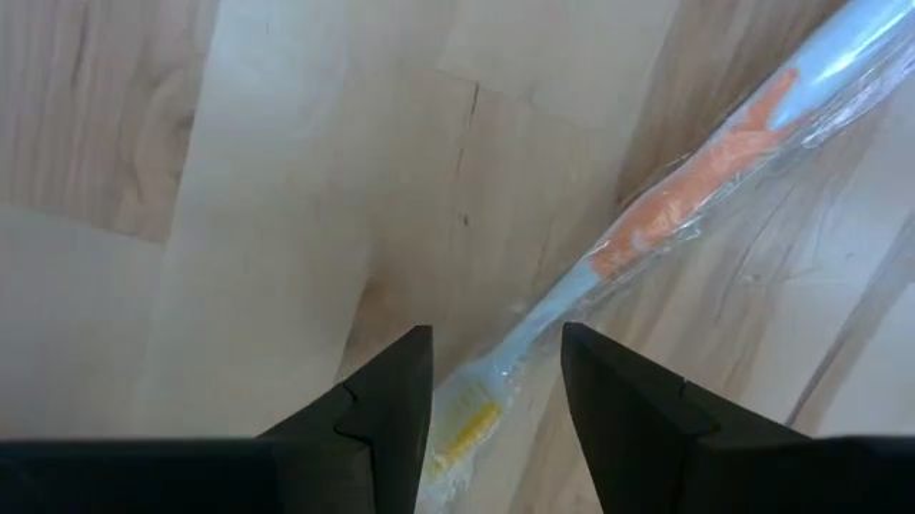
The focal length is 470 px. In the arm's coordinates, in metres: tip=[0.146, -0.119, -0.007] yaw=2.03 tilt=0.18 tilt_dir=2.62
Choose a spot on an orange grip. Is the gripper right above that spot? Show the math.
Orange grip: pixel (686, 187)
Going straight down, the gripper lands at: (497, 331)
Error right in the picture ≈ 0.046 m
Error up in the picture ≈ 0.035 m
Picture right, in the arm's axes = (cos(yaw), sin(yaw)) = (cos(2.03), sin(2.03)) = (-0.443, 0.896)
Picture up, in the arm's axes = (-sin(yaw), cos(yaw)) = (-0.896, -0.443)
Move = error right * picture right + error up * picture up = 0.046 * (-0.443, 0.896) + 0.035 * (-0.896, -0.443) = (-0.052, 0.026) m
Goal = tip + move = (0.146, -0.119) + (-0.052, 0.026) = (0.094, -0.093) m
Distance to move = sqrt((-0.052)^2 + 0.026^2) = 0.058 m
Lined up (within 0.02 m)? 0.058 >= 0.02, so no
